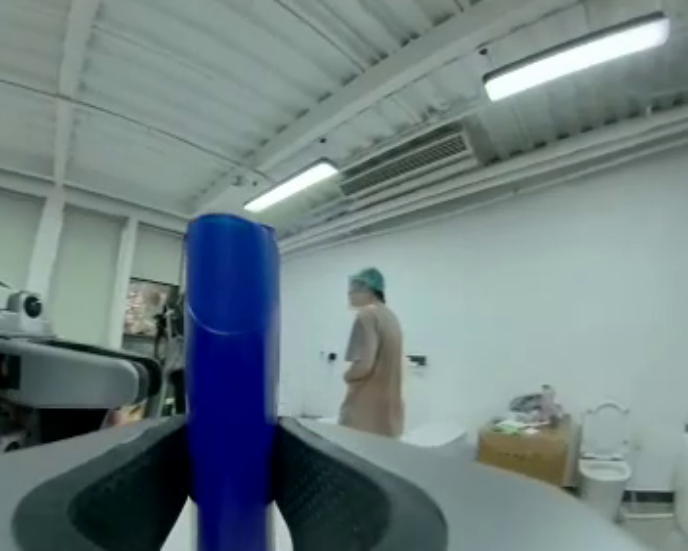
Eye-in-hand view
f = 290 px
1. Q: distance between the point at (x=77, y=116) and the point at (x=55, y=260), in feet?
5.5 ft
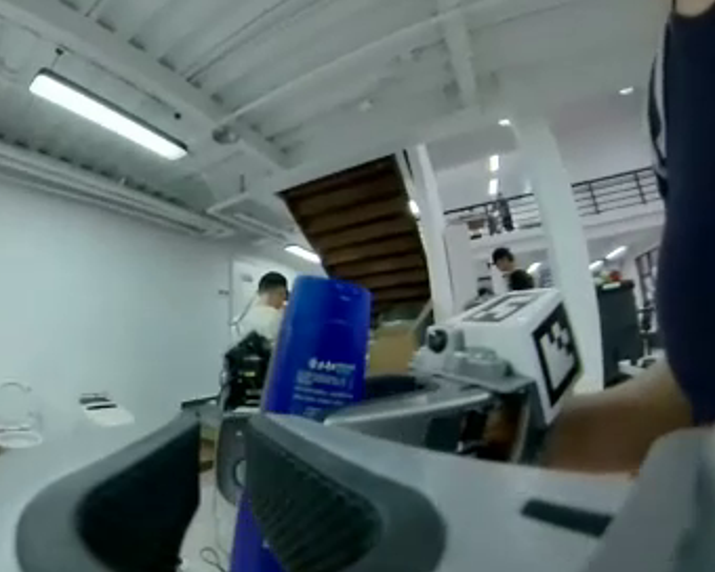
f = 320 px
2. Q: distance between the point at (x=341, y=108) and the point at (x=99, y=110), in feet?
6.1 ft
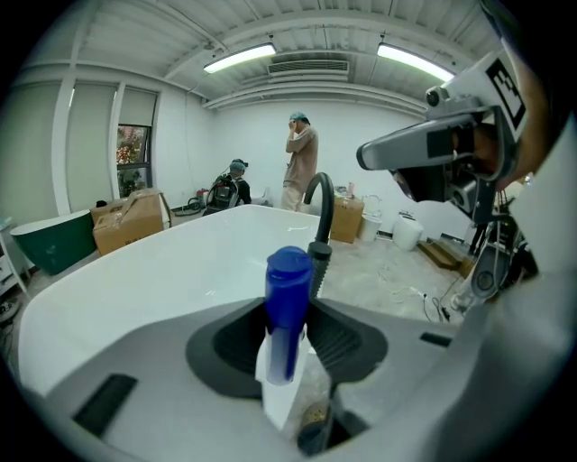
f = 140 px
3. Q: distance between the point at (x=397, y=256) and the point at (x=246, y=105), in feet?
14.0 ft
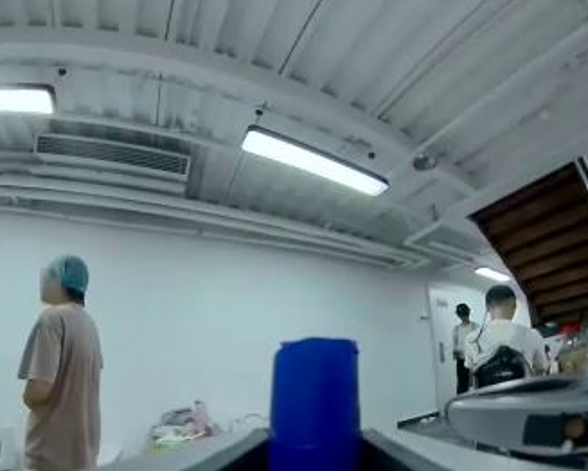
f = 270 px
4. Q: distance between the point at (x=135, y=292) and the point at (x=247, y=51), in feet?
7.0 ft
